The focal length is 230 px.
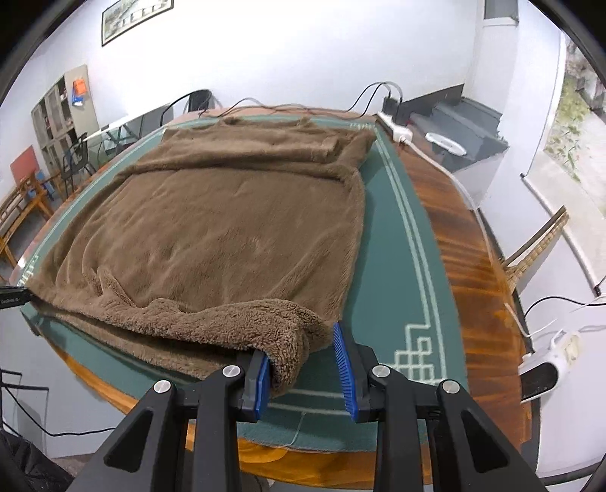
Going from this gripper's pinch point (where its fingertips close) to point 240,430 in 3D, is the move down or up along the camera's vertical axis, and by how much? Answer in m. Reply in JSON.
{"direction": "down", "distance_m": 0.087}

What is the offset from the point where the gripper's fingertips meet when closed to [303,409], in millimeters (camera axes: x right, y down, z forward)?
(-4, 71, 23)

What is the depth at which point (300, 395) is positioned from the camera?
159mm

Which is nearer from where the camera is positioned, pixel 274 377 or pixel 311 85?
pixel 274 377

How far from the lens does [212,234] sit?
25.4 centimetres

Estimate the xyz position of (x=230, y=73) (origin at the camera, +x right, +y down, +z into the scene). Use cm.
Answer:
(-72.1, -180.6, 152.6)

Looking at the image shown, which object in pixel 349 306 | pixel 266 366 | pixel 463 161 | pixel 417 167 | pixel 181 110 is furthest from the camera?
pixel 181 110

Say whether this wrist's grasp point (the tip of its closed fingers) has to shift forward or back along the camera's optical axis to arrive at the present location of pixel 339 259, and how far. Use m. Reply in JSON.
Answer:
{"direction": "forward", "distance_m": 0.099}

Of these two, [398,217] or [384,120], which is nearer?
[398,217]

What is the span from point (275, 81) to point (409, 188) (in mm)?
2022

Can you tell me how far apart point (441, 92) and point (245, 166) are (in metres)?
2.229

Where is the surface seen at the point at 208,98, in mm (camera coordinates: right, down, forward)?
(-952, -1624, 1663)

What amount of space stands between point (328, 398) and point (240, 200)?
0.853ft

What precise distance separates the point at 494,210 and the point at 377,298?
58.94 inches

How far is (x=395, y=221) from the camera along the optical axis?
0.979 feet

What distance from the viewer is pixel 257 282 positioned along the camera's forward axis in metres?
0.213

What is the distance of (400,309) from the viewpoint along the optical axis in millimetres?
213

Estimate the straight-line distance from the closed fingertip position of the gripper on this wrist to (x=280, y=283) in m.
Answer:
0.088

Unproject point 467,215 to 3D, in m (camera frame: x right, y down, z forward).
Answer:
(0.285, -0.091, 0.336)

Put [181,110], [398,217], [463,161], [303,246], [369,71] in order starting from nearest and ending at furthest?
[303,246], [398,217], [463,161], [369,71], [181,110]

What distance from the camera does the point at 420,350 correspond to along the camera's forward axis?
18.5 centimetres

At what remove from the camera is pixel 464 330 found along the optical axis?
20.0 cm

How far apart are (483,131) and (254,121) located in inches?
57.84

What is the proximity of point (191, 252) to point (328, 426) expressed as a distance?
21.6cm

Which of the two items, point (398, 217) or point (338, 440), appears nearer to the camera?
point (338, 440)

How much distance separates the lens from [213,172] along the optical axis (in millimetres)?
349

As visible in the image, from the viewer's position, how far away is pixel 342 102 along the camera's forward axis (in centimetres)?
170.8
